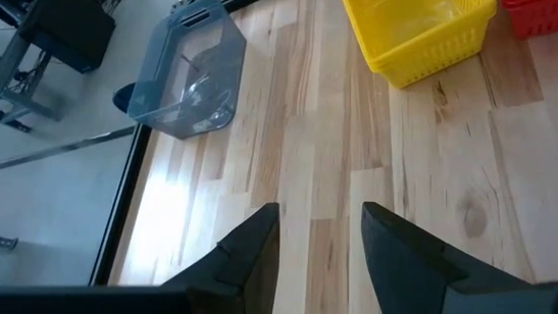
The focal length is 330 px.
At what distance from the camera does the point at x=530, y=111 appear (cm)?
27.8
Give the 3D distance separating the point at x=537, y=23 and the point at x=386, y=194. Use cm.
20.6
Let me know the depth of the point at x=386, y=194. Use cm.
31.9
